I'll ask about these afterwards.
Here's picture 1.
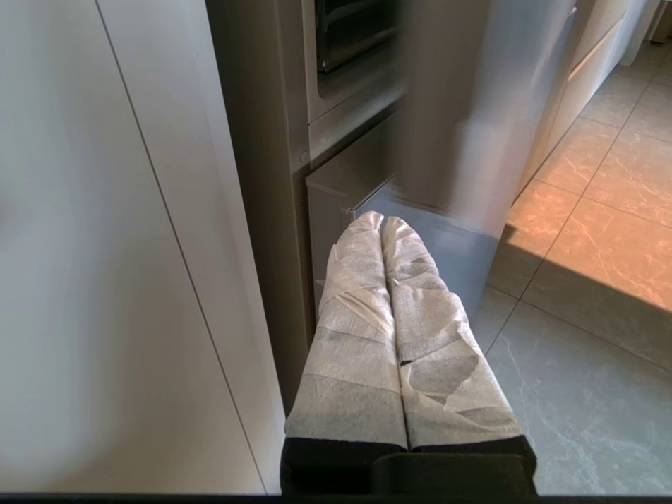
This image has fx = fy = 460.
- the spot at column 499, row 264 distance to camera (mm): 1390
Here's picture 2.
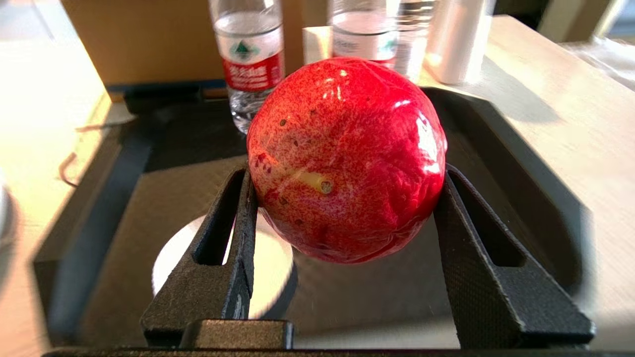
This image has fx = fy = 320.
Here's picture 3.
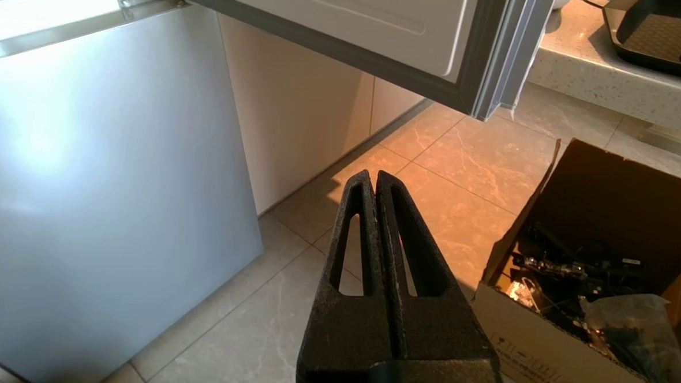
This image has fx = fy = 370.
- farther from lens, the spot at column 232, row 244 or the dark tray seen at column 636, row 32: spot at column 232, row 244
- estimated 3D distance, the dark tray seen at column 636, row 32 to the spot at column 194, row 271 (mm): 996
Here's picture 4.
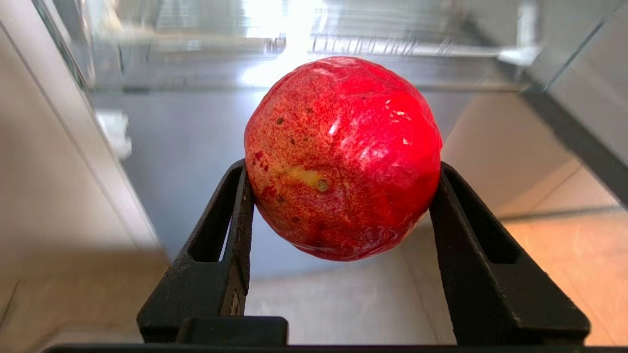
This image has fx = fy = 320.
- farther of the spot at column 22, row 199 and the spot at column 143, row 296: spot at column 143, row 296
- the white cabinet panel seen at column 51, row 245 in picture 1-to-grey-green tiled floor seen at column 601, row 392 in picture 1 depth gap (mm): 841
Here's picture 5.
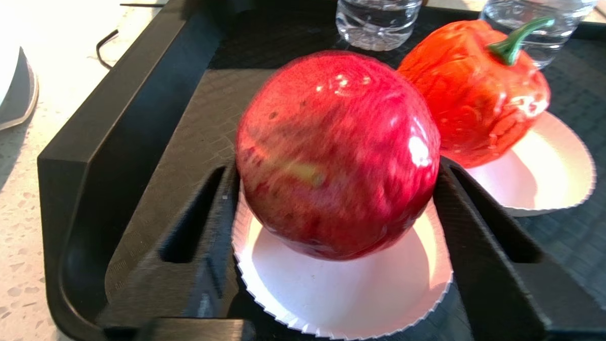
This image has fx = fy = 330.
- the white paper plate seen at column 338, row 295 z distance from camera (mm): 137
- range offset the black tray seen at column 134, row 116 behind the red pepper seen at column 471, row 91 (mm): 26
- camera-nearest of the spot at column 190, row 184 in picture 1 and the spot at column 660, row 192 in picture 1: spot at column 190, row 184 in picture 1
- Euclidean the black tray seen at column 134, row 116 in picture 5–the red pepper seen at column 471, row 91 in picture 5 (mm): 170
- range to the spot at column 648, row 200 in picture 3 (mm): 904
